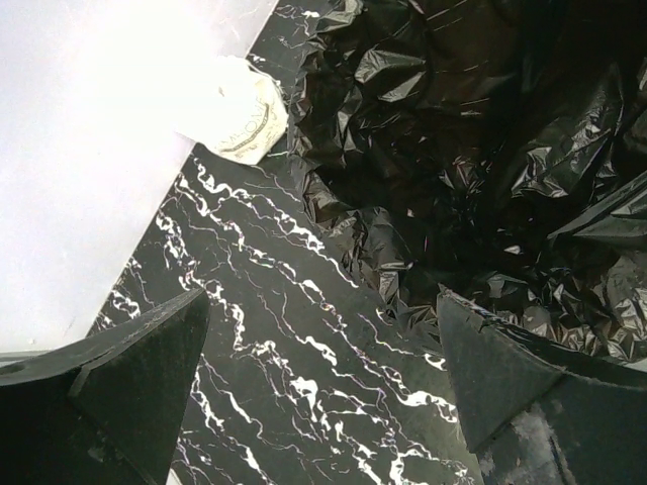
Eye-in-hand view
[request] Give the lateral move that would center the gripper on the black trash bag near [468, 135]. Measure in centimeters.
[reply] 13.2 centimeters to the right to line up with the black trash bag near [468, 135].
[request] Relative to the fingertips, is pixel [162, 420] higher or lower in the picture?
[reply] In the picture, pixel [162, 420] appears lower than the fingertips.
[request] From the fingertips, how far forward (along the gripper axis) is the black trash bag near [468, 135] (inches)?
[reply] 9.0 inches from the fingertips.
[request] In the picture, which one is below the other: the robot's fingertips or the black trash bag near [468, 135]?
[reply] In the picture, the robot's fingertips are below the black trash bag near [468, 135].
